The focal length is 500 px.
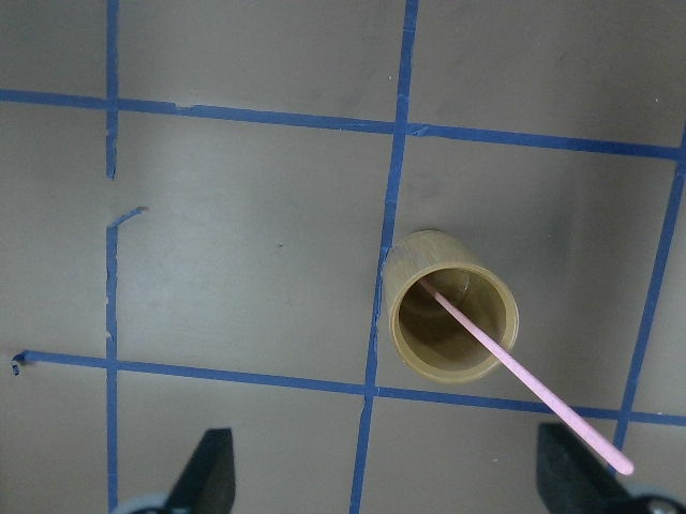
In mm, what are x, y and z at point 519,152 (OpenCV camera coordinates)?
(145, -87, 415)

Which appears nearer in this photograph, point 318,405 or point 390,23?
point 390,23

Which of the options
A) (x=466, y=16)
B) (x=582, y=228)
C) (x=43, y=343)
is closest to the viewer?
(x=466, y=16)

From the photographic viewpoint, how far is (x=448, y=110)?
16.15 inches

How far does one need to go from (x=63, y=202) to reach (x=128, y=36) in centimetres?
15.4

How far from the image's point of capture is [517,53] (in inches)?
15.72

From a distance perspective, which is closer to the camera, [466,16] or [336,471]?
[466,16]

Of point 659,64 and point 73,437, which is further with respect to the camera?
point 73,437

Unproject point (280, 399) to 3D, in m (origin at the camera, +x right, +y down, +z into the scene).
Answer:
(-0.061, 0.134, 0.468)

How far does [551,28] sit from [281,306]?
322mm

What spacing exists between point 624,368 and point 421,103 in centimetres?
29.8

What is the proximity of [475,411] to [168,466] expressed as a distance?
301 millimetres

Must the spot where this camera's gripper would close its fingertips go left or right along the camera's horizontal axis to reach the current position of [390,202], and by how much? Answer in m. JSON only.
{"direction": "right", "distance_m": 0.027}

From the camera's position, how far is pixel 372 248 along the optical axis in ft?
1.430

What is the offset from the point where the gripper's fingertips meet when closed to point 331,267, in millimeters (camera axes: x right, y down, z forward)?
(-24, -49, 281)

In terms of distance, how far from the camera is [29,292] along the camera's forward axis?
0.458 m

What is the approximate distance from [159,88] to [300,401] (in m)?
0.303

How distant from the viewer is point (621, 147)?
0.410 meters

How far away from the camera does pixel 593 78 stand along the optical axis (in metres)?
0.401

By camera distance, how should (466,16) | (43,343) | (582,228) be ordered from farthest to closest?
(43,343) > (582,228) > (466,16)

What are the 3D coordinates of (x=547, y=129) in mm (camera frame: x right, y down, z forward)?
(166, -105, 410)

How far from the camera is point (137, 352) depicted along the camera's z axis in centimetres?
46.5

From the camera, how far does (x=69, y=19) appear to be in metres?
0.409

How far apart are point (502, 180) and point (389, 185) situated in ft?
0.310

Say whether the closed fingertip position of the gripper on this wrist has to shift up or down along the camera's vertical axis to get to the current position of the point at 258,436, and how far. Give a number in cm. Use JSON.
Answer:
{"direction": "down", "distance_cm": 11.4}

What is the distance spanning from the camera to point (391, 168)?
422mm

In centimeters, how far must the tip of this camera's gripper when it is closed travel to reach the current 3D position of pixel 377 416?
32.1
